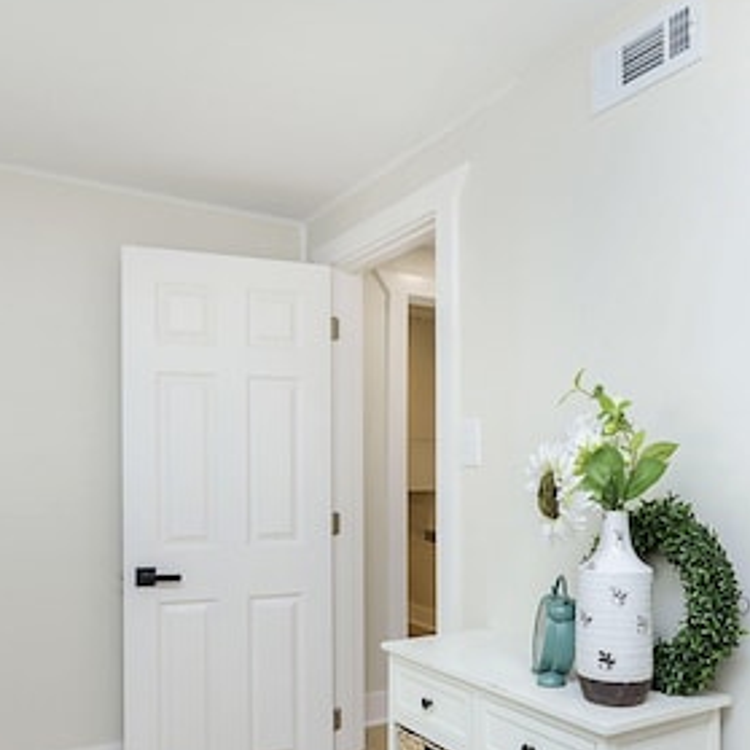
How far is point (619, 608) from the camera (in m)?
1.614
